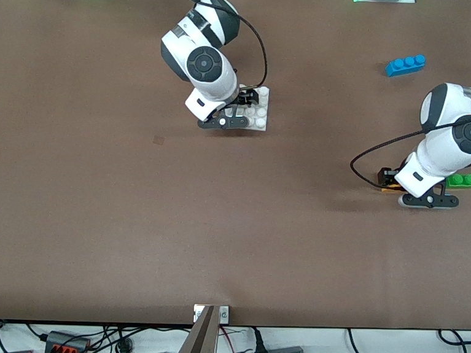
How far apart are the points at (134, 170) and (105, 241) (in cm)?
19.6
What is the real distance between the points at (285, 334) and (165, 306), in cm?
29.7
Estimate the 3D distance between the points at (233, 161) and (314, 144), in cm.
23.0
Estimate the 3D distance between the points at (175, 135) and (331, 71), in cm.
49.3
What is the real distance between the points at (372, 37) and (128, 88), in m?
0.747
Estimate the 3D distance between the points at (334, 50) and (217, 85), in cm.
55.8
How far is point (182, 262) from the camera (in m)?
1.004
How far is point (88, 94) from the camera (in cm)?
115.4
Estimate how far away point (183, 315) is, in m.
0.966
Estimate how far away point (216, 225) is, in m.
1.035
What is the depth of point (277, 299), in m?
0.977
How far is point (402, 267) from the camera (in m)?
0.999
